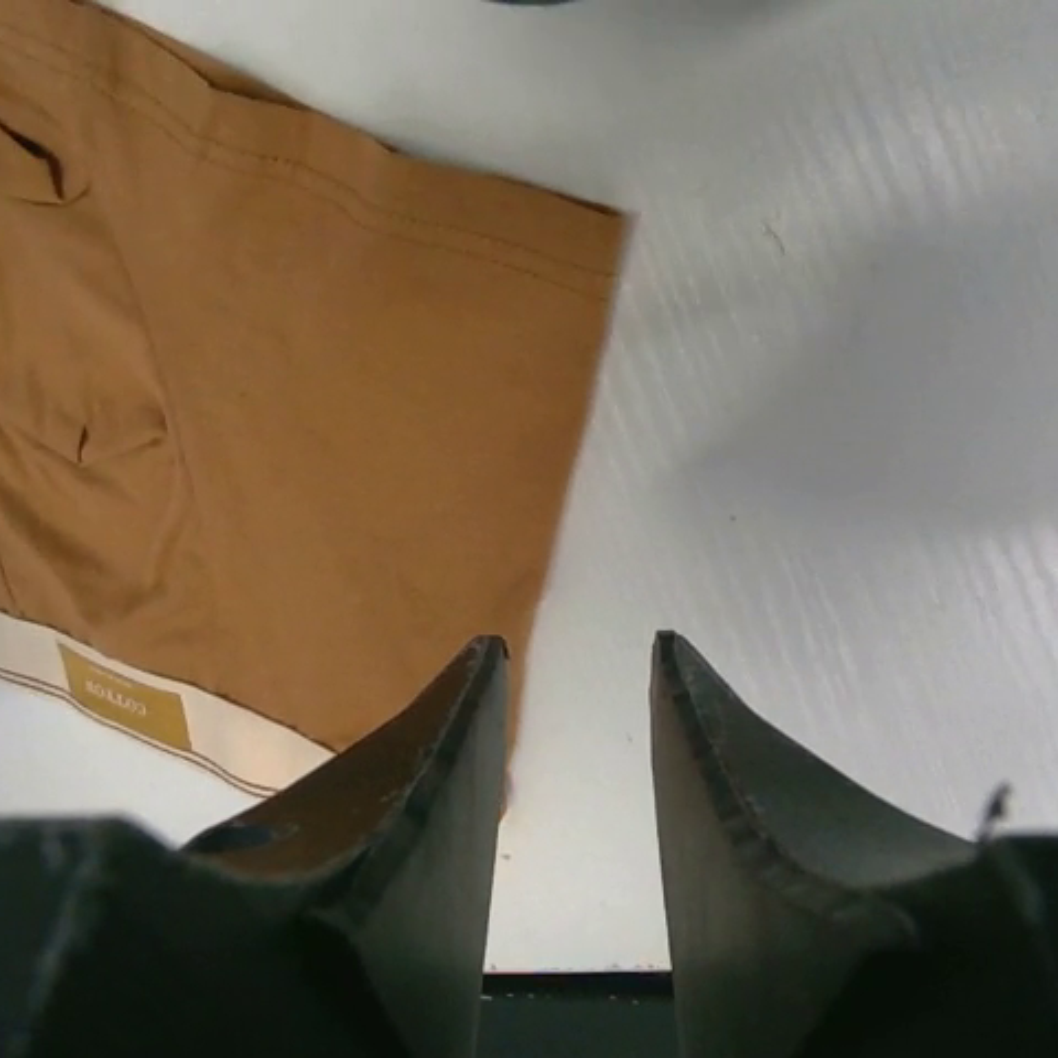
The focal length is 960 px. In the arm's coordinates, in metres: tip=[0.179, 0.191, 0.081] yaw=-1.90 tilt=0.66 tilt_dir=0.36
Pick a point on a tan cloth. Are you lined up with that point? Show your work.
Tan cloth: pixel (168, 347)
Where the gripper would land if lowered vertically: (712, 502)
Gap right in the image ~ -0.147 m
Gap up in the image ~ 0.022 m
Image right, in the arm's axes = (cos(yaw), sin(yaw)) = (cos(-1.90), sin(-1.90)) = (-0.323, -0.946)
Image up, in the arm's axes = (-sin(yaw), cos(yaw)) = (0.946, -0.323)
Move = gap right * image right + gap up * image up = -0.147 * (-0.323, -0.946) + 0.022 * (0.946, -0.323) = (0.068, 0.132) m
Goal = tip + move = (0.179, 0.191) + (0.068, 0.132) = (0.247, 0.323) m
Length of the move = sqrt(0.068**2 + 0.132**2) = 0.148 m
Lined up (within 0.02 m)? 0.148 >= 0.02, so no
